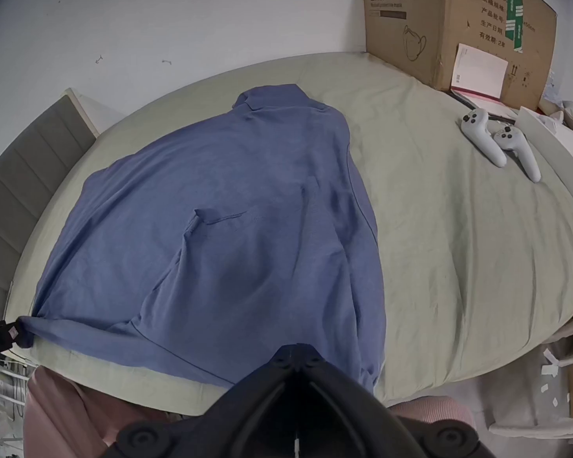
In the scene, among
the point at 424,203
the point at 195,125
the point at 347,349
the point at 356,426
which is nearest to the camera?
the point at 356,426

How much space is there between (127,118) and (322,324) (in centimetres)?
126.6

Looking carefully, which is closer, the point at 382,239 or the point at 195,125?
the point at 382,239

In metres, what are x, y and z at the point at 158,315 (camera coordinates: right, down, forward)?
(-0.122, 0.078, 0.177)

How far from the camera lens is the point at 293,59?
787mm

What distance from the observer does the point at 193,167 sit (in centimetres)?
34.1

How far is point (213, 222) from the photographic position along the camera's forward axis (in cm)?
24.3

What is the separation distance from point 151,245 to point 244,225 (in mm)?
129

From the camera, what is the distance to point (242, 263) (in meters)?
0.201

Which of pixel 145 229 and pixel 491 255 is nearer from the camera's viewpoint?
pixel 491 255

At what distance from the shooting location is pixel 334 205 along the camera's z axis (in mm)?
226

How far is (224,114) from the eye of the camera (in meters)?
0.435

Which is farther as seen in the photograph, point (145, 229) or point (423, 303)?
point (145, 229)

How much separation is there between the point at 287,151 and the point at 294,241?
15.6 cm

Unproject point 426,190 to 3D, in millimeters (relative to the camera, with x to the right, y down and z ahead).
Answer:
(164, -50, 230)

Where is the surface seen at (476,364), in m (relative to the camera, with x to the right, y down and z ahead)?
(0.157, 0.106, 0.114)

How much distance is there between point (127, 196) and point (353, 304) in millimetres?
414

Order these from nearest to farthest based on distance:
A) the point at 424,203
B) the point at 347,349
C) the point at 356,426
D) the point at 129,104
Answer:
the point at 356,426 → the point at 347,349 → the point at 424,203 → the point at 129,104

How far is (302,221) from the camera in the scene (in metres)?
0.217

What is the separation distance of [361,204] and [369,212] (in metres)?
0.012

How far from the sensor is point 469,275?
0.521 feet

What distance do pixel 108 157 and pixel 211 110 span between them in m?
0.372

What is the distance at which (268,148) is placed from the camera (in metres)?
0.323
